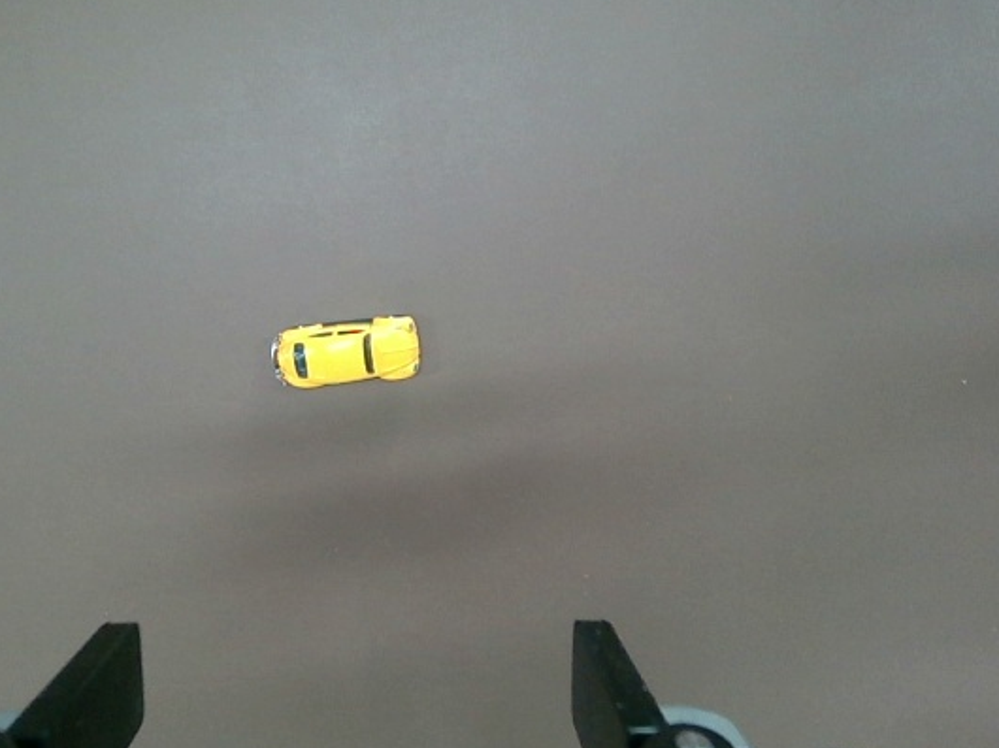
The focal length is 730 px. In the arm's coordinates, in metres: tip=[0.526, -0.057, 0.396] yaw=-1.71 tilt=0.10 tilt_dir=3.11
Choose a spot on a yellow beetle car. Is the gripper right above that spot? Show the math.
Yellow beetle car: pixel (343, 351)
Going straight down, the gripper lands at: (385, 345)
Gap right in the picture ≈ -0.030 m
Gap up in the picture ≈ -0.003 m
Picture right, in the arm's axes = (cos(yaw), sin(yaw)) = (cos(-1.71), sin(-1.71)) = (-0.139, -0.990)
Picture up, in the arm's axes = (-sin(yaw), cos(yaw)) = (0.990, -0.139)
Move = gap right × picture right + gap up × picture up = -0.030 × (-0.139, -0.990) + (-0.003) × (0.990, -0.139) = (0.001, 0.030) m
New position = tip + move = (0.526, -0.057) + (0.001, 0.030) = (0.527, -0.027) m
Length of the move = √(0.001² + 0.030²) = 0.030 m
Lined up (within 0.02 m)? 0.030 ≥ 0.02, so no
